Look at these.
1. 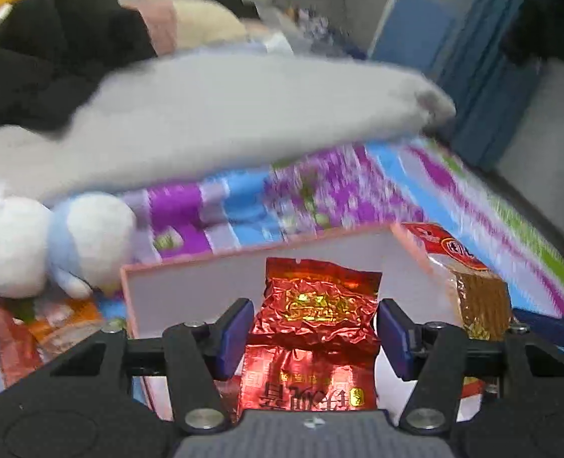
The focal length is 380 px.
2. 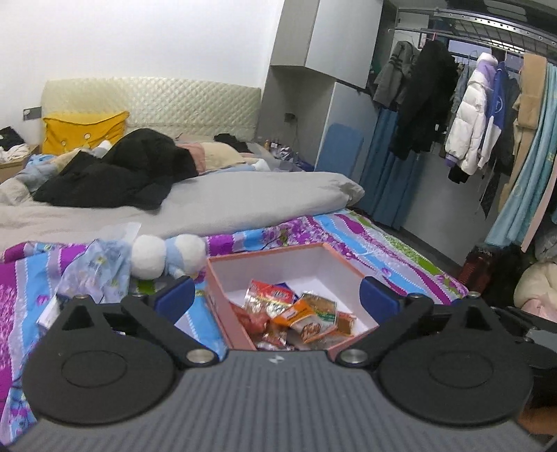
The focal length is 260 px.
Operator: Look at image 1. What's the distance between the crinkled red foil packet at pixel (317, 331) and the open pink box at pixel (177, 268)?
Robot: 23.3 cm
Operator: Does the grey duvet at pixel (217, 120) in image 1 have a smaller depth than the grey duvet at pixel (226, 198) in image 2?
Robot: Yes
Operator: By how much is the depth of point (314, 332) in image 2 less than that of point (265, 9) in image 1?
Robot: 91.1 cm
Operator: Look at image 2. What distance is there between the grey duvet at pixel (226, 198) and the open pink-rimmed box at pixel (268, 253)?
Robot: 40.6 cm
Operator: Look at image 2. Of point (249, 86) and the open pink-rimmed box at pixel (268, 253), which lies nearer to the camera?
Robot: The open pink-rimmed box at pixel (268, 253)
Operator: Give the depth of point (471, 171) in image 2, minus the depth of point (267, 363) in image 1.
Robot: 93.8 cm
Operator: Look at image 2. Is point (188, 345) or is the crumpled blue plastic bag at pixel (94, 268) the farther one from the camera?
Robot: The crumpled blue plastic bag at pixel (94, 268)
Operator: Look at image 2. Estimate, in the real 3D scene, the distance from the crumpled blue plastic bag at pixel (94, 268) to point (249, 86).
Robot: 200.3 cm
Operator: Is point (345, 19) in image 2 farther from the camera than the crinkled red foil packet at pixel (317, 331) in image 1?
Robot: Yes
